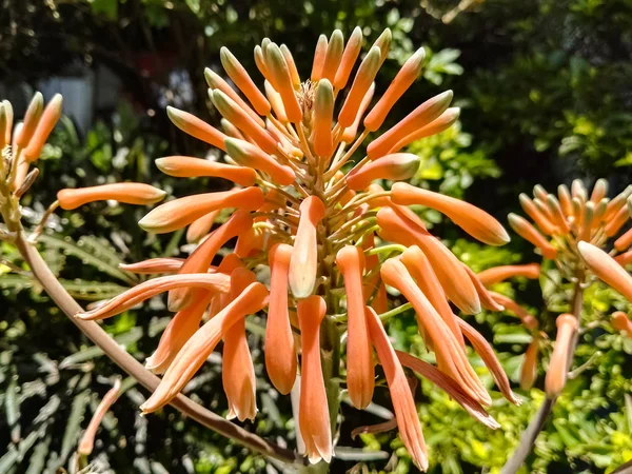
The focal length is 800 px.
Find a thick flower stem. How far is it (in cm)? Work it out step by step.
Position in the image: (137, 367)
Edge pixels: (15, 242), (301, 463)
Size in pixels = sqrt((301 - 15)^2 + (463 - 242)^2) = 361 px
Actual size: about 9.7 cm
Distance = focal length * actual size / size in pixels = 800 * 9.7 / 361 = 21.5 cm
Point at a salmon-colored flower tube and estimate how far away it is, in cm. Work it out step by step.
Position in the image: (314, 383)
Edge pixels: (310, 297), (316, 461)
Size in pixels = sqrt((316 - 310)^2 + (461 - 297)^2) = 164 px
Actual size: about 3.6 cm
Distance = focal length * actual size / size in pixels = 800 * 3.6 / 164 = 17.6 cm
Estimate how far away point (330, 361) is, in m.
0.199
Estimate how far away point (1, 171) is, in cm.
21.0
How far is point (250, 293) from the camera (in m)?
0.184
